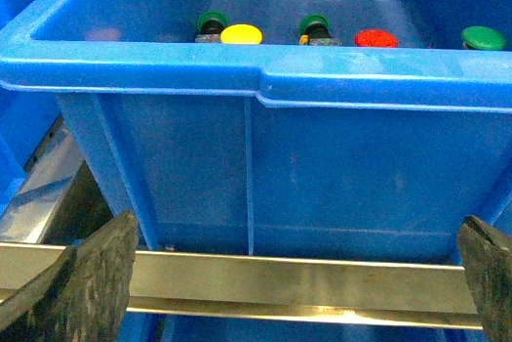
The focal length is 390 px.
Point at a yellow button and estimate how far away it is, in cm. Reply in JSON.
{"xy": [236, 33], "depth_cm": 42.6}
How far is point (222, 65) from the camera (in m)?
0.14
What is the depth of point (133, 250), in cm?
9.7
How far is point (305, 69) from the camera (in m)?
0.14
